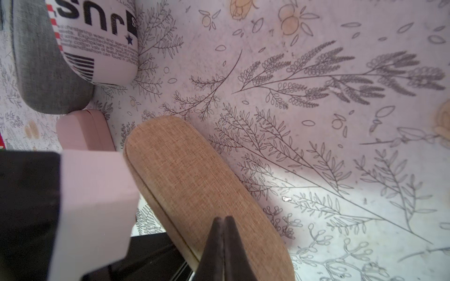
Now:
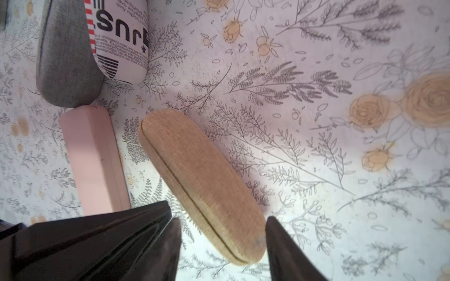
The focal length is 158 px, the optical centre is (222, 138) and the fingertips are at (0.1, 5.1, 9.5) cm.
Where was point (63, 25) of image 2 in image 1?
[31, 17]
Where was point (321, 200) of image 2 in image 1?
[372, 242]
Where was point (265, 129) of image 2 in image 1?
[290, 142]
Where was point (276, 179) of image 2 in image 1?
[305, 208]
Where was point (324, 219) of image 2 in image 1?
[377, 267]
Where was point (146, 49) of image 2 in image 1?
[134, 39]
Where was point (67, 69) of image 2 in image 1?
[47, 72]
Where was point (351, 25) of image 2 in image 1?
out of view
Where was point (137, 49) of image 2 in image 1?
[120, 39]
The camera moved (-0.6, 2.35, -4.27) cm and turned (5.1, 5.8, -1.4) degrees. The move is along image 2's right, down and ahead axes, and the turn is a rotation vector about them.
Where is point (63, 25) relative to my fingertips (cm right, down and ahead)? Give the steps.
In image 1: (31, 17)
Lens distortion: small
With the camera's turn undone = (31, 17) rotated by (-5.1, -5.8, 1.4) degrees = (5, 19)
Parallax in x = 5 - 63 = -58 px
Pixels from centre = 5 - 222 = -217 px
Depth = (focal length · move right - pixels from centre · move ahead) / parallax = (158 · (-0.6) - (-217) · (-4.27)) / (-58) = (-94.8 - 926.59) / (-58) = -1021.39 / (-58) = 17.6 cm
Right of the camera ≈ -17.8 cm
Down from the camera ≈ -11.8 cm
Offset = (right, down, depth) - fingertips = (-17.8, -11.8, 17.6) - (0.1, 5.1, 9.5) = (-17.9, -16.9, 8.1) cm
Between the fingers? no
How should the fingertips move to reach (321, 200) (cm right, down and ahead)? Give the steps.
In image 1: (372, 242)
Lens distortion: small
With the camera's turn undone = (372, 242) rotated by (-5.1, -5.8, 1.4) degrees = (350, 257)
Parallax in y = 257 - 200 = 57 px
Pixels from centre = 257 - 138 = 119 px
Depth = (focal length · move down - pixels from centre · move ahead) / parallax = (158 · 2.35 - 119 · (-4.27)) / 57 = (371.3 - (-508.13)) / 57 = 879.43 / 57 = 15.4 cm
Right of the camera ≈ 9.7 cm
Down from the camera ≈ 5.6 cm
Offset = (right, down, depth) - fingertips = (9.7, 5.6, 15.4) - (0.1, 5.1, 9.5) = (9.6, 0.5, 5.9) cm
Between the fingers? no
